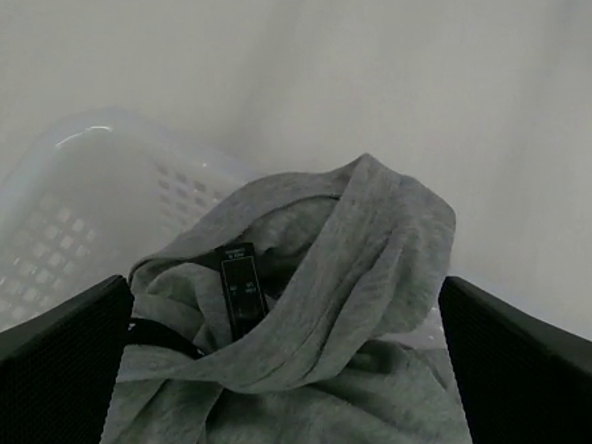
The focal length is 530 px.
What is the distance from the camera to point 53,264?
26.7 centimetres

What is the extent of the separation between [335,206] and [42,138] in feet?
0.448

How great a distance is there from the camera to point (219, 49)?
15.05 inches

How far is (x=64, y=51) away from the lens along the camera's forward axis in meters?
0.376

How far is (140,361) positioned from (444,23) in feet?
1.091

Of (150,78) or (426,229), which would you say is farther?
(150,78)

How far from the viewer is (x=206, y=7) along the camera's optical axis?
0.393 m

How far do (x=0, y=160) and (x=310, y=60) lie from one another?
0.222m

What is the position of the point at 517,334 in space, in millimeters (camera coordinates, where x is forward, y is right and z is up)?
(101, 42, -21)

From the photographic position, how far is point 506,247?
0.347 m

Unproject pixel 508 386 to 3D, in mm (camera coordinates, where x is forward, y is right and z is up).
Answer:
(103, 41, -32)

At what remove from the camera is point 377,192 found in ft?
0.720

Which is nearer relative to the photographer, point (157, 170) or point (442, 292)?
point (442, 292)

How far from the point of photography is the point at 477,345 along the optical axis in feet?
0.396

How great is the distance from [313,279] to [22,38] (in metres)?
0.308

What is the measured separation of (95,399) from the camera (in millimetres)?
121

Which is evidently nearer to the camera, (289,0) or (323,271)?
(323,271)

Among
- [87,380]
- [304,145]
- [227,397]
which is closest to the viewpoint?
[87,380]

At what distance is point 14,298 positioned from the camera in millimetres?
252

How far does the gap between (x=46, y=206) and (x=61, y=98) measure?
5.80 inches

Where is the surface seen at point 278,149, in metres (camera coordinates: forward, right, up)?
(0.360, -0.012, 0.049)

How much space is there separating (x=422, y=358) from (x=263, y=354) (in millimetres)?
90

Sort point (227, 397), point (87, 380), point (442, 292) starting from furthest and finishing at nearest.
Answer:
point (227, 397) > point (442, 292) > point (87, 380)
